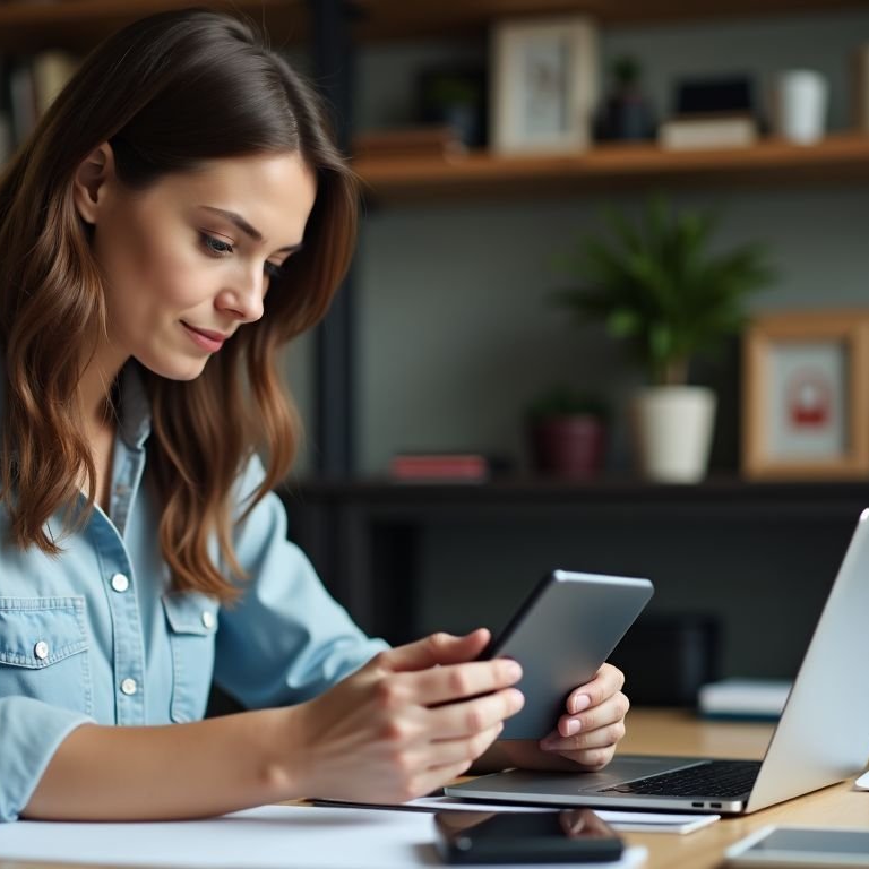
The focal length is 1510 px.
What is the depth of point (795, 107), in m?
2.393
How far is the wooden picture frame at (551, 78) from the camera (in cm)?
257.2
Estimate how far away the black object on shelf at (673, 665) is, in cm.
214.6
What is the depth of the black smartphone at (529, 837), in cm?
82.5
